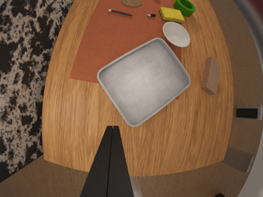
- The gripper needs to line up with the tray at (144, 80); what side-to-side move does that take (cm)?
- right: 8.2 cm
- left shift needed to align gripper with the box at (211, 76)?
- no
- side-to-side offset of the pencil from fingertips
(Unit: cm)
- right: 0.6 cm
